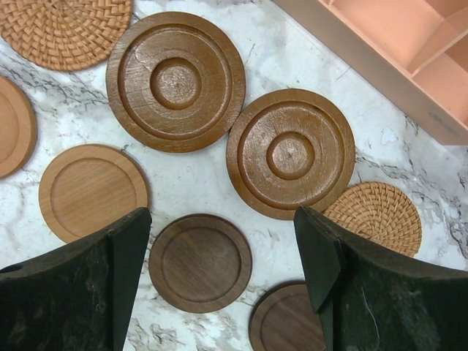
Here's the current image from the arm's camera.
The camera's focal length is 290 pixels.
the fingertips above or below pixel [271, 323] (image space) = above
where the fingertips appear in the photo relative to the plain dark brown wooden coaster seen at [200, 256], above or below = above
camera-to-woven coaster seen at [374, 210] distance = 25.5cm
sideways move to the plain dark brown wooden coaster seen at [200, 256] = left 2.3cm
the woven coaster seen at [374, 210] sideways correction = right 13.2cm
